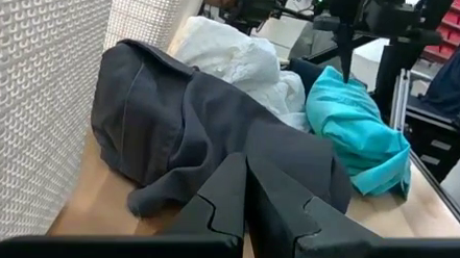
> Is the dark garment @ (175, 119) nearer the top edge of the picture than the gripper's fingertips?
Yes.
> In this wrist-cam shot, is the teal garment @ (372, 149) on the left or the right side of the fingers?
To line up with the teal garment @ (372, 149), the gripper must shift right.
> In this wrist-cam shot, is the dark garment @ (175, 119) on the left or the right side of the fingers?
To line up with the dark garment @ (175, 119), the gripper must shift left.
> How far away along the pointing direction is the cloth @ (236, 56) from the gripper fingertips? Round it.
Along where the gripper points, the separation between its tips and the cloth @ (236, 56) is 36 cm.
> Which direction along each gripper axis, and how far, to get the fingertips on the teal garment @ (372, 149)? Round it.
Using the gripper's own axes, the move from the fingertips to the teal garment @ (372, 149) is 19 cm right, 13 cm down and 29 cm forward.
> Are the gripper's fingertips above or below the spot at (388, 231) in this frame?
The gripper's fingertips appear above the spot at (388, 231) in the frame.
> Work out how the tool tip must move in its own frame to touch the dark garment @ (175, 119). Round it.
Measured from the fingertips in gripper coordinates, the dark garment @ (175, 119) lies 5 cm left, 5 cm down and 19 cm forward.
